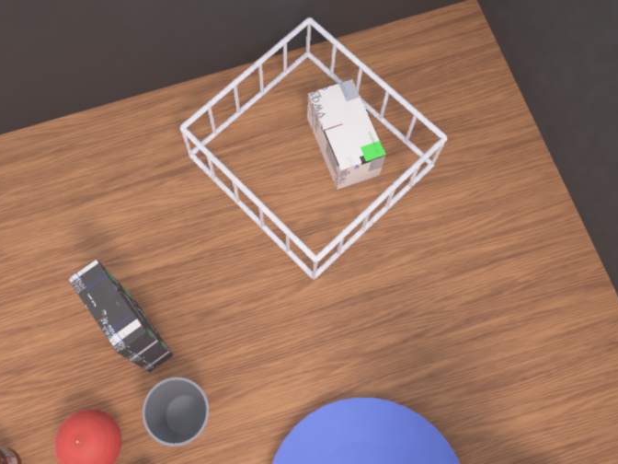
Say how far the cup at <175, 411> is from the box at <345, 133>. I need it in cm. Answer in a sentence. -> The box at <345, 133> lies at a distance from the cup at <175, 411> of about 43.0 cm.
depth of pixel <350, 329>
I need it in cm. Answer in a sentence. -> The estimated depth of pixel <350, 329> from the camera is 94.5 cm.
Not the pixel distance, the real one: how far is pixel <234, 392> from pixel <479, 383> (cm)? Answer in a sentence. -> Pixel <234, 392> and pixel <479, 383> are 31.9 cm apart.
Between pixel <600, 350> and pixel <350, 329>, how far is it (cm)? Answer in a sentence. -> The Euclidean distance from pixel <350, 329> to pixel <600, 350> measures 32.8 cm.
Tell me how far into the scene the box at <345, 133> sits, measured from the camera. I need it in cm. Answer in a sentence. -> The depth of the box at <345, 133> is 95.0 cm.
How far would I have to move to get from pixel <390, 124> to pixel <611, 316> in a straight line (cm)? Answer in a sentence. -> In the real scene, pixel <390, 124> and pixel <611, 316> are separated by 39.7 cm, point to point.
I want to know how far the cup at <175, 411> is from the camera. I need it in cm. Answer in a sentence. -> The estimated depth of the cup at <175, 411> from the camera is 90.1 cm.
